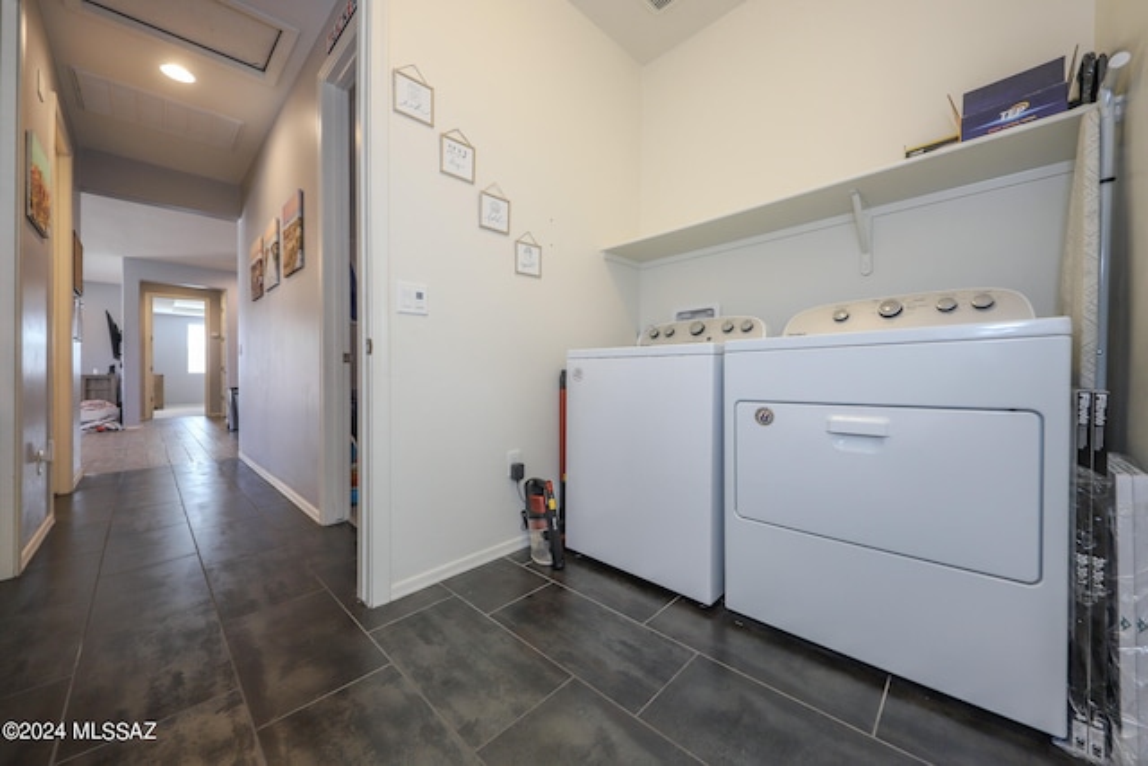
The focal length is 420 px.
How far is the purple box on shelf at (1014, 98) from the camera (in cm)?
118.2
